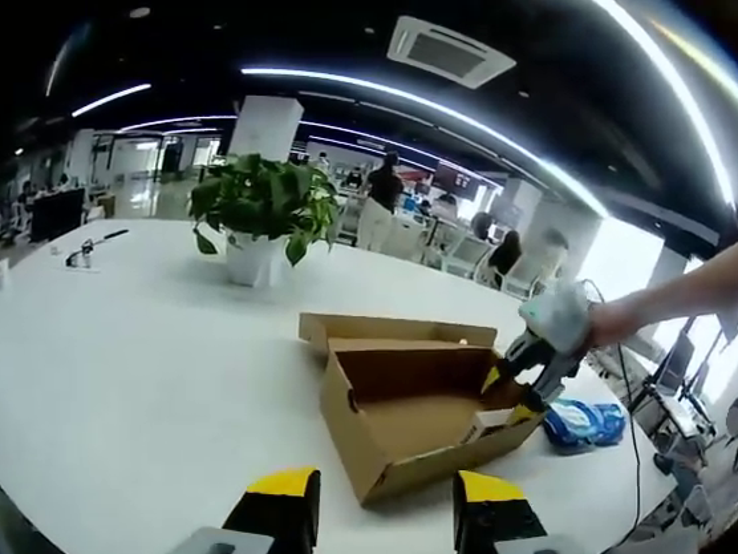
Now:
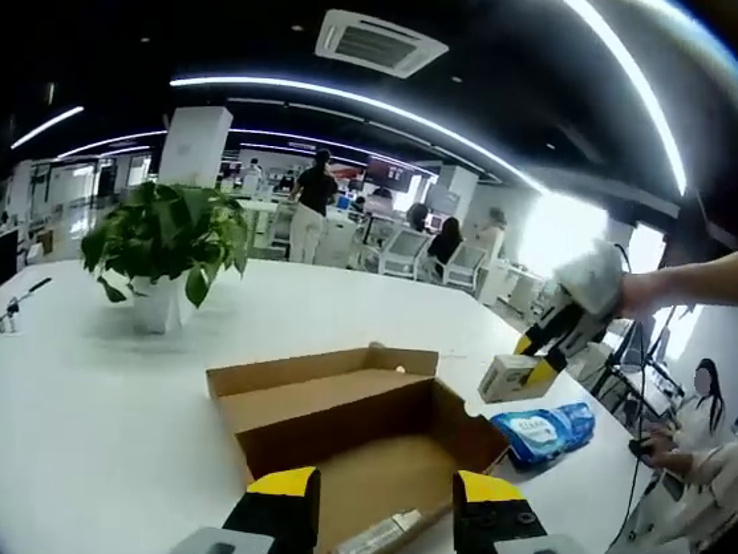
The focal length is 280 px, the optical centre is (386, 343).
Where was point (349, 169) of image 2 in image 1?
[416, 172]
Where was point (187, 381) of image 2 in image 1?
[278, 326]
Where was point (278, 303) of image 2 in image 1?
[355, 280]
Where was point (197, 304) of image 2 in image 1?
[292, 264]
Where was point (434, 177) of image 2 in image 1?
[499, 189]
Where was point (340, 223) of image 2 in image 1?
[406, 224]
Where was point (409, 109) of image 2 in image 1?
[477, 119]
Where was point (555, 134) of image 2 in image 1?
[616, 157]
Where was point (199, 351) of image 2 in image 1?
[288, 305]
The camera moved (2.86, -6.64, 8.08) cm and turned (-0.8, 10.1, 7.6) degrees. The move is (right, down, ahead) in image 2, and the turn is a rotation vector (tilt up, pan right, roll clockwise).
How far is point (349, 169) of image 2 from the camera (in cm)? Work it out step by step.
Same point in image 1: (416, 172)
Lens distortion: too large to triangulate
Depth by eye ~ 541.4 cm
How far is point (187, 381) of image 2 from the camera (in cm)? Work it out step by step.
Same point in image 1: (278, 326)
Lens distortion: too large to triangulate
Depth by eye ~ 35.7 cm
